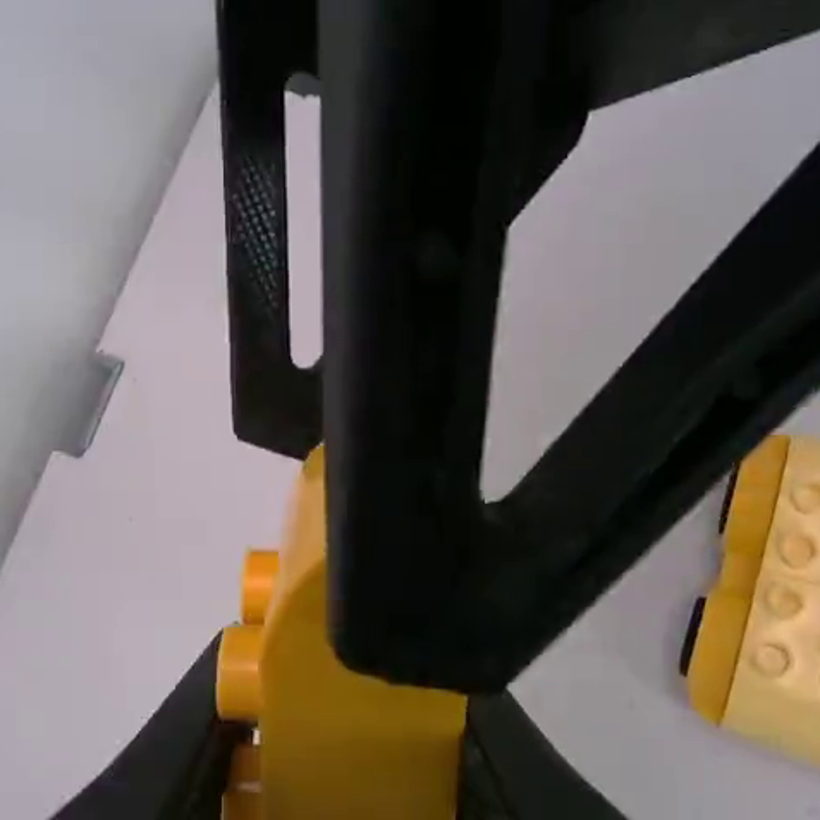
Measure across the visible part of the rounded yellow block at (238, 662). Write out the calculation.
Real span: about 1.0 cm
Edge pixels: (238, 626), (238, 721)
Span in the image = 721 - 626 = 95 px
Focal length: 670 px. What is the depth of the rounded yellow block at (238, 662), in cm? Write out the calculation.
Depth = focal length * real span / span in the image = 670 * 1.0 / 95 = 7.1 cm
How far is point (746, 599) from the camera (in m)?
0.20
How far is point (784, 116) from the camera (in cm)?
27.3
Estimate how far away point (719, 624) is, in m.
0.20
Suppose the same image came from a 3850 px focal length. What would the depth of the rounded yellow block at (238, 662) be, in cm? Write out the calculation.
Depth = focal length * real span / span in the image = 3850 * 1.0 / 95 = 40.5 cm
